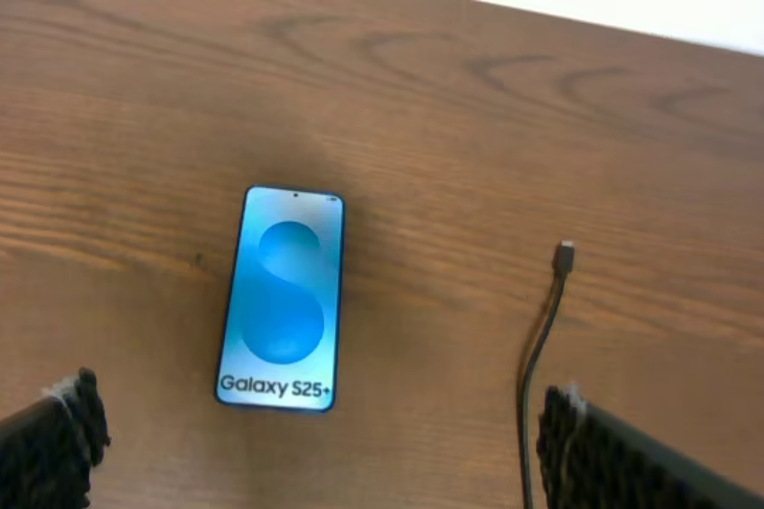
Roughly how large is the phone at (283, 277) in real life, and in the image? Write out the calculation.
Physical size ≈ 15.4 cm
Edge pixels: (273, 406), (291, 189)
Size in pixels = √((291 − 273)² + (406 − 189)²) = 218 px
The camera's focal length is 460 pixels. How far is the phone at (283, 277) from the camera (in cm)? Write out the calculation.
Distance = focal length × physical size / size in pixels = 460 × 15.4 / 218 = 32.5 cm
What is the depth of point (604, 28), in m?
0.496
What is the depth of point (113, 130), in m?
0.354
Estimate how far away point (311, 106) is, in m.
0.391
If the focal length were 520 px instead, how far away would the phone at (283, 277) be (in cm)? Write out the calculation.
Distance = focal length × physical size / size in pixels = 520 × 15.4 / 218 = 36.7 cm
